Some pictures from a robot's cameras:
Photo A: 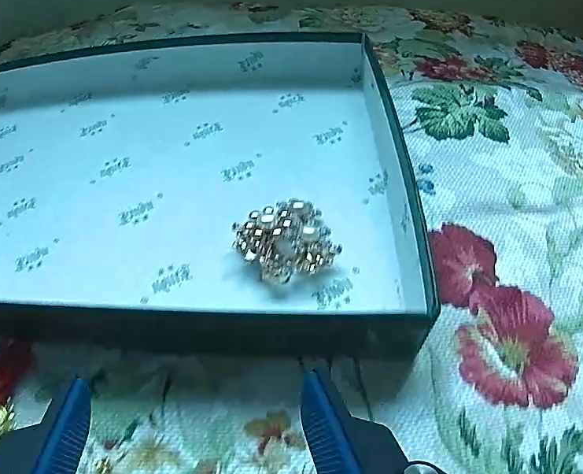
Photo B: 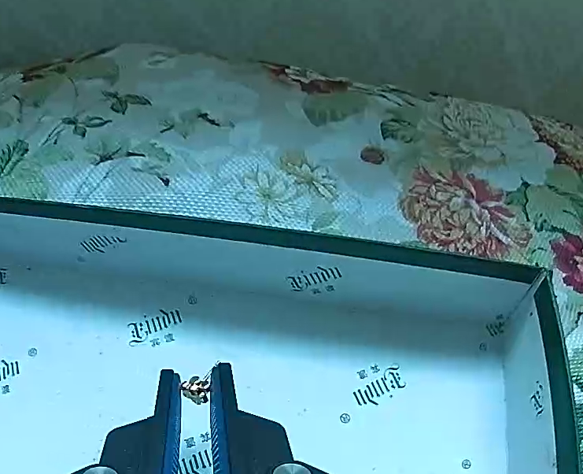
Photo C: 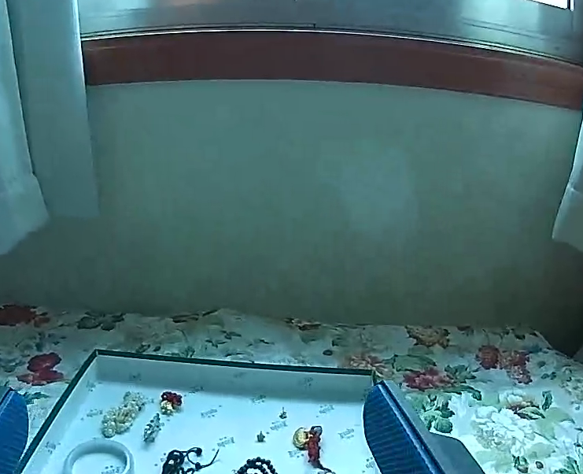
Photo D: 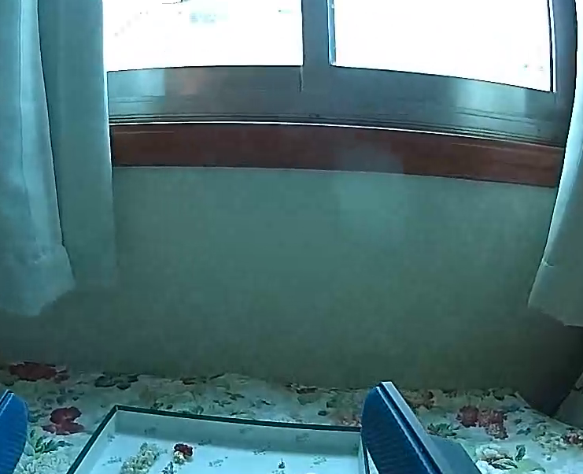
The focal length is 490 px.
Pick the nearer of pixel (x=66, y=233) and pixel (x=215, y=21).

pixel (x=66, y=233)

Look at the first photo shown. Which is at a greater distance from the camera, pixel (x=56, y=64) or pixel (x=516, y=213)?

pixel (x=56, y=64)

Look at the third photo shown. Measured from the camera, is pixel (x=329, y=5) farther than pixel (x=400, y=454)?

yes

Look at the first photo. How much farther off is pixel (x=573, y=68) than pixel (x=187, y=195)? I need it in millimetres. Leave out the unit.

147

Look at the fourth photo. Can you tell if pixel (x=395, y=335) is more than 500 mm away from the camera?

yes

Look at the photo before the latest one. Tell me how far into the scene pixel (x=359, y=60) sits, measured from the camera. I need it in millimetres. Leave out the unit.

647

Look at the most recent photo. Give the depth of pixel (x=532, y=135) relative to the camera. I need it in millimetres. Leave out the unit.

841

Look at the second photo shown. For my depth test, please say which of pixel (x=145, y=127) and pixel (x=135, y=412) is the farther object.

pixel (x=145, y=127)

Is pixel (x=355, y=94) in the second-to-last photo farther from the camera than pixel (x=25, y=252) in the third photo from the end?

yes

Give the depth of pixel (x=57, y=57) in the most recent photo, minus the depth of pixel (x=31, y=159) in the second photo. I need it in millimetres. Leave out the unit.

386

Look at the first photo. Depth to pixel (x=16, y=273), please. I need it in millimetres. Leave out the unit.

213

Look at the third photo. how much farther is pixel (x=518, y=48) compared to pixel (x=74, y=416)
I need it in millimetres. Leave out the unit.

278

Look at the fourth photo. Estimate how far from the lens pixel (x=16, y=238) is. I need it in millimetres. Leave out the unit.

564

